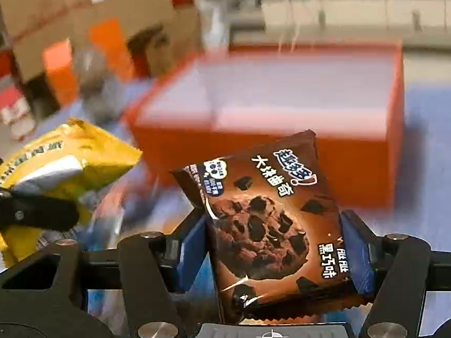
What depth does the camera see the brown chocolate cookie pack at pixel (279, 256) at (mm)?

Roughly 116 mm from the viewpoint.

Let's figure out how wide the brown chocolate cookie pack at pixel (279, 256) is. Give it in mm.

It's about 43 mm across.

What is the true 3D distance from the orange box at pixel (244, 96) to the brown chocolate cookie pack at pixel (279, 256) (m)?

Just about 0.297 m.

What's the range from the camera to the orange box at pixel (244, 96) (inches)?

15.8 in.

